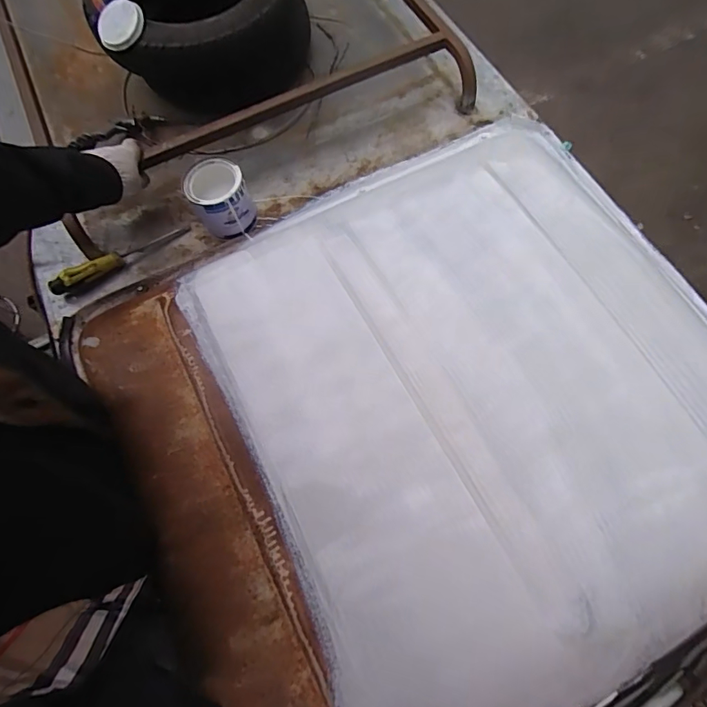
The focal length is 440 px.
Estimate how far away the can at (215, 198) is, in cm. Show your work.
Opposite edges: (203, 159), (235, 237)
Actual span parallel to the image plane ≈ 13.2 cm
Span in the image = √((235 - 203)² + (237 - 159)²) = 84 px
Distance from the camera = focal length × actual span / span in the image = 440 × 13.2 / 84 = 69.1 cm
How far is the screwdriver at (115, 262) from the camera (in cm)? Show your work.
Opposite edges: (48, 282), (186, 233)
Actual span parallel to the image plane ≈ 23.1 cm
Span in the image = √((186 - 48)² + (282 - 233)²) = 146 px
Distance from the camera = focal length × actual span / span in the image = 440 × 23.1 / 146 = 69.6 cm
